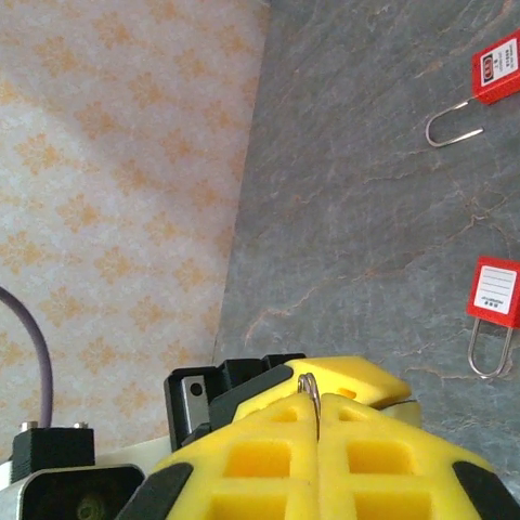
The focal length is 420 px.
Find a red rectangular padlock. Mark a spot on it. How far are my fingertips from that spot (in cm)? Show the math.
Where the fingertips would meet: pixel (322, 415), depth ≈ 9.3 cm
Red rectangular padlock: pixel (507, 67), depth ≈ 31.5 cm
Forward = object depth - fingertip depth = 31.5 - 9.3 = 22.2 cm
Right of the fingertips ≈ 14.0 cm
Down from the fingertips ≈ -17.7 cm
Distance = √(forward² + right² + down²) = √(22.2² + 14.0² + (-17.7)²) = 31.7 cm
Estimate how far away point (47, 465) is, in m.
0.129
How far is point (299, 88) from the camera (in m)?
0.594
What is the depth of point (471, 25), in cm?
37.3
